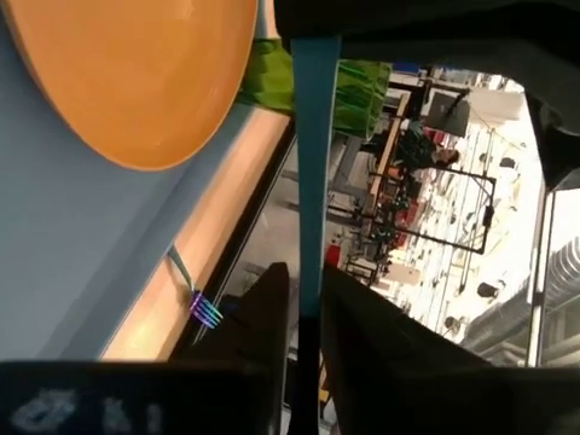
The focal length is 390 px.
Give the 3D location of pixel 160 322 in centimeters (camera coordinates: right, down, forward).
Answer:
(-14.4, 11.5, 42.0)

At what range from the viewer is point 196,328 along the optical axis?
0.491 m

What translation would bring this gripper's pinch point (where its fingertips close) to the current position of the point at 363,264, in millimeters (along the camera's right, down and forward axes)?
(745, 463, 4017)

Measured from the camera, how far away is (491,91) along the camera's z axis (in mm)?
3890

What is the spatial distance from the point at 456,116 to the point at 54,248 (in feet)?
12.246

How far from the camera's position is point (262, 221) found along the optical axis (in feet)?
1.973

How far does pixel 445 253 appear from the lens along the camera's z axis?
156.77 inches

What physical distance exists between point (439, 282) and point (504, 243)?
0.694 m

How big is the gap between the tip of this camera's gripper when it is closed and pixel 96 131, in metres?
0.182

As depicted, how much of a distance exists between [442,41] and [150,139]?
0.221 m

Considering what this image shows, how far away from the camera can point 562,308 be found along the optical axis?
12.245 ft

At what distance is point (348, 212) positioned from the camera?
3770 millimetres

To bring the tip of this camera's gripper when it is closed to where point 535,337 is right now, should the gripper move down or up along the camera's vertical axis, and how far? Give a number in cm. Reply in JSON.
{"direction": "down", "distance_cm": 90.7}

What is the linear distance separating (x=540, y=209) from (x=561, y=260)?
1.703 feet

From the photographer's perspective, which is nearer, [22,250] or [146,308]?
[22,250]

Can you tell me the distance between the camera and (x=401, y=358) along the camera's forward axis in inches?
2.36

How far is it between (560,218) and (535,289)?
755 millimetres

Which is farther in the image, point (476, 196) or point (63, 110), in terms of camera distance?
point (476, 196)

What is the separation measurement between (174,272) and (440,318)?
4.061 meters

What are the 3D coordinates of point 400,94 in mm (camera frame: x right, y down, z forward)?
(972, -1090, 3546)

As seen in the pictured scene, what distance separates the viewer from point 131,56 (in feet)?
0.828

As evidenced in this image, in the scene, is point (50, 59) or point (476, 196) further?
point (476, 196)

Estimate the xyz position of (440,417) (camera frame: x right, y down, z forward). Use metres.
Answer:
(0.018, 0.024, 0.048)

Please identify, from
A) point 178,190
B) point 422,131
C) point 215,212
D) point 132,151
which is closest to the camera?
point 132,151

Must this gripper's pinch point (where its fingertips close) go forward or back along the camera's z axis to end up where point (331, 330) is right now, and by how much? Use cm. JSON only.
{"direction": "back", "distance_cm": 2.3}

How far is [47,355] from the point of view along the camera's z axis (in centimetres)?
26.8

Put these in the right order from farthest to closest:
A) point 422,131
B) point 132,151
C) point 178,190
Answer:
point 422,131 > point 178,190 > point 132,151
